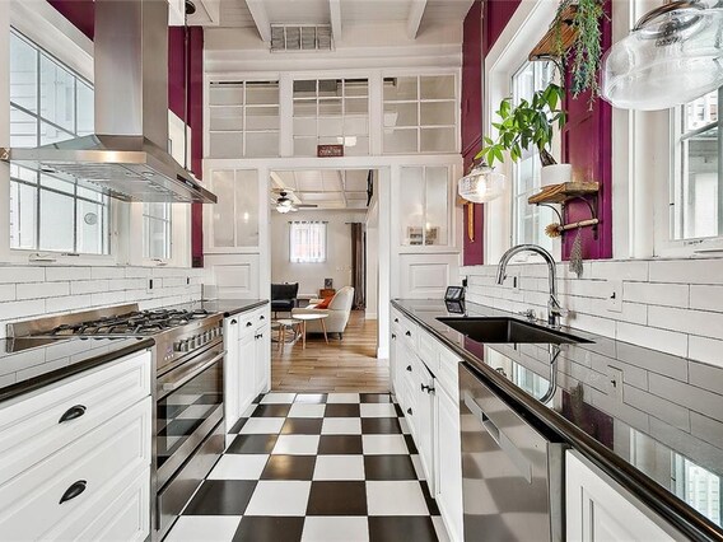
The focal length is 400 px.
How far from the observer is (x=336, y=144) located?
3.80 m

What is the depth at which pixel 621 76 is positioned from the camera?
101 centimetres

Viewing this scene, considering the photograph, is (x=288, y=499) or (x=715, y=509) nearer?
(x=715, y=509)

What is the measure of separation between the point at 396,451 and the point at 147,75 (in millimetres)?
2570

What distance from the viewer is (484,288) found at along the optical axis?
3046mm

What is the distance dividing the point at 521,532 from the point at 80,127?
8.85ft

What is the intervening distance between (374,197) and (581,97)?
478 centimetres

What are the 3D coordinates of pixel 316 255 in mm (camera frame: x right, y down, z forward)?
(-1257, -442, 11022)

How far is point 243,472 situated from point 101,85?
2.20 metres

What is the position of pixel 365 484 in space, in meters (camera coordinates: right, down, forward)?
(0.02, 1.11, 2.09)

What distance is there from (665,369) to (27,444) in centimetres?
158

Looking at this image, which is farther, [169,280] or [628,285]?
[169,280]

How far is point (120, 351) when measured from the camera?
1290 millimetres

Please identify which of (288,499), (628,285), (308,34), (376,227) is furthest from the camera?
(376,227)

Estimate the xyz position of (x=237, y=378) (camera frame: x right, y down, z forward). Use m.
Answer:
(-0.84, 0.73, 2.69)

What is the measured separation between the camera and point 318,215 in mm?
11032

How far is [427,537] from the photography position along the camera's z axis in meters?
1.69

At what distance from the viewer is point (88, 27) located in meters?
2.15

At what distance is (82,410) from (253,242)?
2.74 metres

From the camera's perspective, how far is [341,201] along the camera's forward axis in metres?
10.2

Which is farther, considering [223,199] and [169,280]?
[223,199]

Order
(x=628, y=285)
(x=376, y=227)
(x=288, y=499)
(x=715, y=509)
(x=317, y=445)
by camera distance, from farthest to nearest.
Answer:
(x=376, y=227) > (x=317, y=445) > (x=288, y=499) > (x=628, y=285) > (x=715, y=509)

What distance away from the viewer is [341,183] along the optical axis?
27.7 feet
